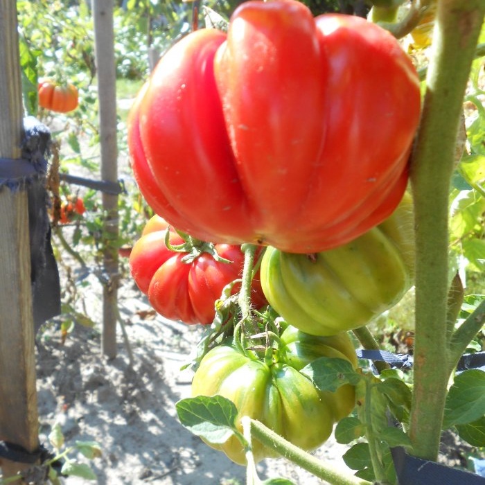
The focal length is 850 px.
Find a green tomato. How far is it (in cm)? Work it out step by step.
Location: (278, 390)
Edge pixels: (192, 390), (353, 390)
Apparent size = 353 - 192 = 161 px
True size: about 9.2 cm
Distance from the camera = focal length * true size / apparent size = 850 * 9.2 / 161 = 48.6 cm
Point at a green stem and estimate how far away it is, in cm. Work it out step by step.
Location: (372, 436)
Edge pixels: (365, 380), (380, 483)
Apparent size = sqrt((380 - 365)^2 + (483 - 380)^2) = 104 px
True size: about 5.0 cm
Distance from the camera = focal length * true size / apparent size = 850 * 5.0 / 104 = 40.9 cm
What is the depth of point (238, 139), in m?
0.342
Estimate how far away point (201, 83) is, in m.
0.350
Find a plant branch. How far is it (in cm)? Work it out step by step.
Location: (303, 456)
Edge pixels: (251, 427), (370, 484)
Apparent size = sqrt((370 - 251)^2 + (484 - 427)^2) = 132 px
True size: about 6.4 cm
Distance from the camera = focal length * true size / apparent size = 850 * 6.4 / 132 = 41.2 cm
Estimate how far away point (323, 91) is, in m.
0.339
